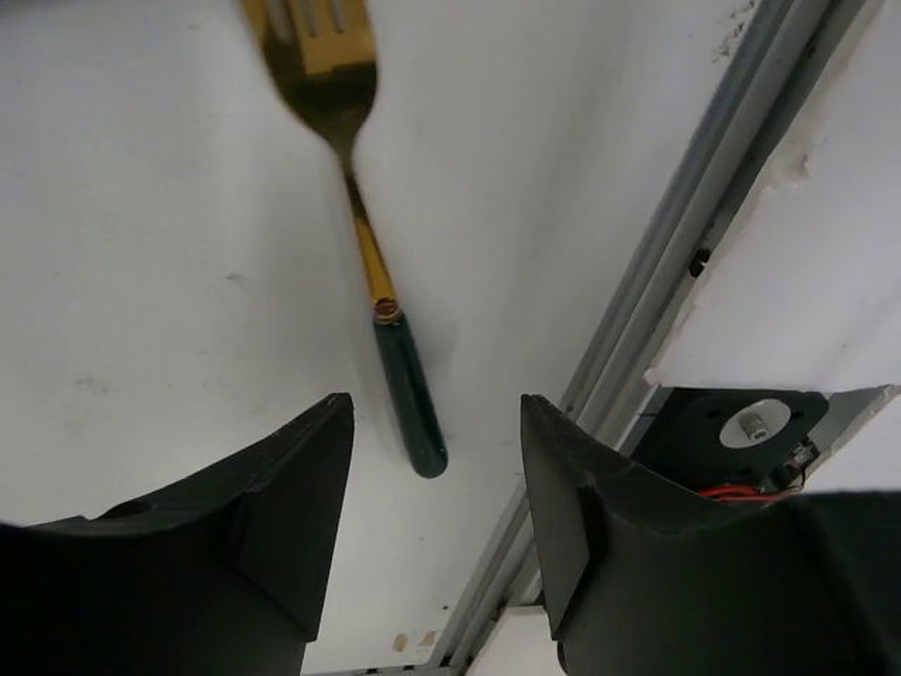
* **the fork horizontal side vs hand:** left
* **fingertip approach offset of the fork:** 4.0 centimeters
